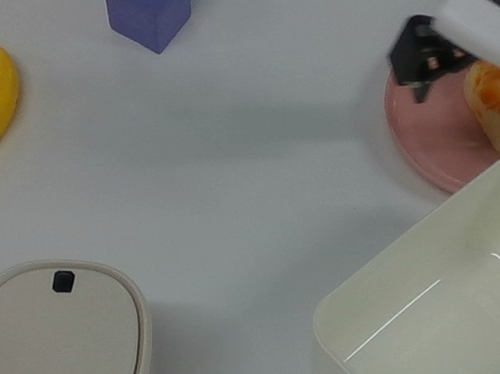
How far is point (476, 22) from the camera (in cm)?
63.5
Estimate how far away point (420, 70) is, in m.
0.785
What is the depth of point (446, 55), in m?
0.773
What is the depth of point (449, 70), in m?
0.771
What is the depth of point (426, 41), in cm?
73.5
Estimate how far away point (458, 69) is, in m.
0.773
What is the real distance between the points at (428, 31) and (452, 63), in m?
0.043
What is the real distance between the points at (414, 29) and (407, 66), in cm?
3.2
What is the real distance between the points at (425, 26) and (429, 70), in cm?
5.2
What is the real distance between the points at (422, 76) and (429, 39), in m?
0.055
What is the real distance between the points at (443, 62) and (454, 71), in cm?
1.1
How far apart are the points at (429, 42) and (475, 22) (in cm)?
10.1
